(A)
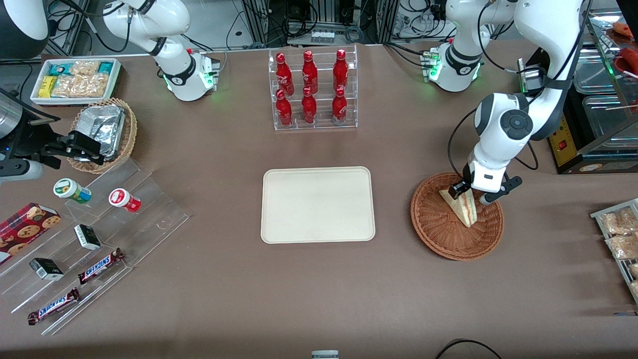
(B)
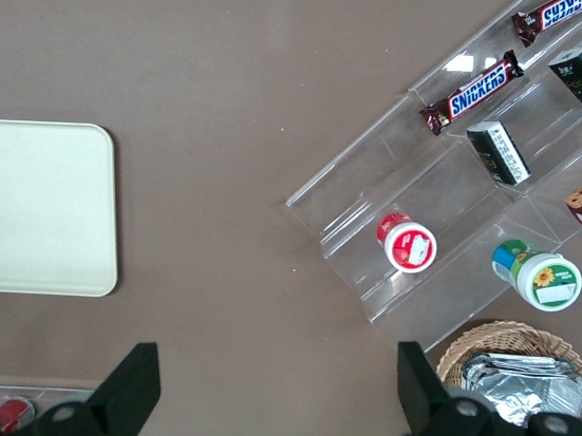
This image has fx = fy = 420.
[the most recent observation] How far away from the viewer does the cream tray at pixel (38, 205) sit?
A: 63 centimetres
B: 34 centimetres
A
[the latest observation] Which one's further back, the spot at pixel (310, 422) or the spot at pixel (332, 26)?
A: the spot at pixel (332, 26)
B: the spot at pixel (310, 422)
B
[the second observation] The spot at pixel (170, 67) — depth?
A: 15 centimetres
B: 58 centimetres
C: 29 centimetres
B
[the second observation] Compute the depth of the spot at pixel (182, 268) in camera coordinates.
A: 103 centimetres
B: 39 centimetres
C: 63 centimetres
C
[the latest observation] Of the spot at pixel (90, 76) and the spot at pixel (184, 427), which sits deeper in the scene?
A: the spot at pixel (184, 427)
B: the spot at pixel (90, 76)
A
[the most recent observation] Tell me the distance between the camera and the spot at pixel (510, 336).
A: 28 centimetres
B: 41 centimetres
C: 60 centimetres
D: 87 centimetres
C
